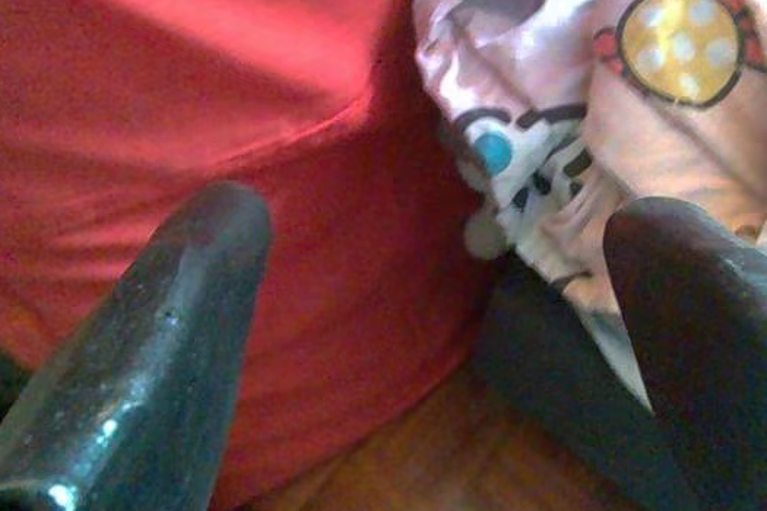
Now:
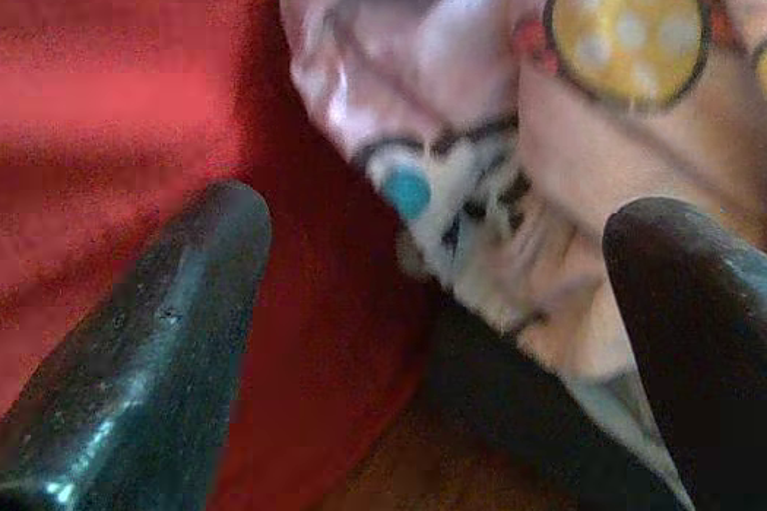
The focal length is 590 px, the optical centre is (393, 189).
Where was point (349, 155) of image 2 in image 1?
[453, 121]
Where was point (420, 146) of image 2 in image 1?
[508, 120]
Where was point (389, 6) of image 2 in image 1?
[497, 13]
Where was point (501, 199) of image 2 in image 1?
[565, 171]
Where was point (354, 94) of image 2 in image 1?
[462, 76]
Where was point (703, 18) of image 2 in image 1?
[741, 43]
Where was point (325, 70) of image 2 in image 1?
[441, 57]
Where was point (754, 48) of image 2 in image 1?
out of view
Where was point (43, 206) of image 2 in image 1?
[250, 117]
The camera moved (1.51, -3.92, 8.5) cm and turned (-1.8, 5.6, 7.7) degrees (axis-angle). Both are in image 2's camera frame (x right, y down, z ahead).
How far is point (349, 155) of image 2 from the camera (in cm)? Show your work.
Match in image 1: (453, 121)
Lens distortion: small
Without the rotation = (453, 121) rotated by (1.8, -5.6, -7.7) degrees = (385, 99)
Parallax in y = 99 − 155 = -56 px
Pixels from centre = 99 − 189 = -90 px
Depth = (focal length × move down − pixels from centre × move ahead) ÷ parallax = (590 × (-3.92) − (-90) × 8.5) ÷ (-56) = (-2312.8 − (-765)) ÷ (-56) = -1547.8 ÷ (-56) = 27.6 cm
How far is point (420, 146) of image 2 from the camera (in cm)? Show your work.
Match in image 1: (508, 120)
Lens distortion: small
Without the rotation = (508, 120) rotated by (1.8, -5.6, -7.7) degrees = (438, 91)
Parallax in y = 91 − 146 = -55 px
Pixels from centre = 91 − 189 = -98 px
Depth = (focal length × move down − pixels from centre × move ahead) ÷ parallax = (590 × (-3.92) − (-98) × 8.5) ÷ (-55) = (-2312.8 − (-833)) ÷ (-55) = -1479.8 ÷ (-55) = 26.9 cm
